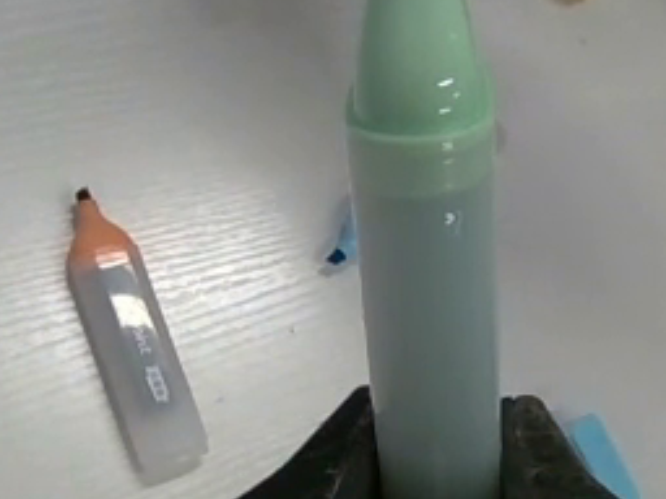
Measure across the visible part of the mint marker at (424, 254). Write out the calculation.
Physical size: about 1.3 cm
Edges: (360, 256), (493, 253)
Size in pixels = sqrt((493 - 360)^2 + (256 - 253)^2) = 133 px
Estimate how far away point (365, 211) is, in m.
0.10
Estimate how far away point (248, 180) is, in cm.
38.9
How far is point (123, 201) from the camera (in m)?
0.36
